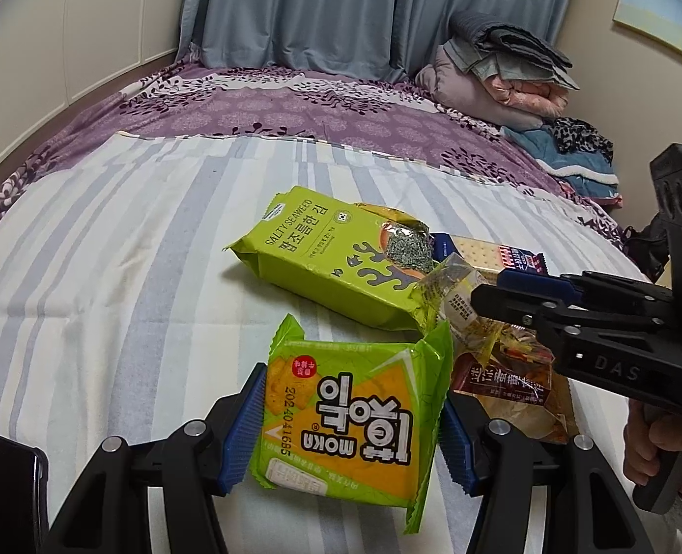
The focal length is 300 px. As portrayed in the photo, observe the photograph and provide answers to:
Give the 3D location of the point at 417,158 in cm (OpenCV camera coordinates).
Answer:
(17.4, -27.1, 64.0)

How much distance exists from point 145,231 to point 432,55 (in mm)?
1570

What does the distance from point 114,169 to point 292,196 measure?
1.005 feet

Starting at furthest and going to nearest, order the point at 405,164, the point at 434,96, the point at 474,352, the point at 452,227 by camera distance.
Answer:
the point at 434,96 > the point at 405,164 > the point at 452,227 > the point at 474,352

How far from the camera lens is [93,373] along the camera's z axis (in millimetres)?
125

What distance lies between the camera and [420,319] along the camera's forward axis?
17.2 cm

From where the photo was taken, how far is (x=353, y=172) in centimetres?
38.7

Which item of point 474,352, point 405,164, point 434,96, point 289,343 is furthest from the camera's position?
point 434,96

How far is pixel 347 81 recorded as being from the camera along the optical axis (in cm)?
106.6

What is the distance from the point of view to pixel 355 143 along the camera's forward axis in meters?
0.623

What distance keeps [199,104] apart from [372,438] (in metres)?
0.873

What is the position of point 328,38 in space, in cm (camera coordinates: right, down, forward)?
(-5.7, -107.0, 103.9)

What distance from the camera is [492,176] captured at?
707 mm

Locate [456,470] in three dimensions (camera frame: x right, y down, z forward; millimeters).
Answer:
(34, 56, 70)

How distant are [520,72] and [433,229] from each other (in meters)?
1.210

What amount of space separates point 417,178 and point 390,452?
0.385 meters

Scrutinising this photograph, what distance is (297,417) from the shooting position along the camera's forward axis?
0.097 meters

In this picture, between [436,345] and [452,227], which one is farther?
[452,227]

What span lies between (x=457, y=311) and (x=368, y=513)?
0.124 meters

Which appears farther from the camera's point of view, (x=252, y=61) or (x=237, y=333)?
(x=252, y=61)

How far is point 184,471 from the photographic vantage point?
0.054 m

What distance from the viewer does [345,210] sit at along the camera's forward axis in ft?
0.748

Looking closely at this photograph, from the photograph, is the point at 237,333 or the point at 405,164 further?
the point at 405,164
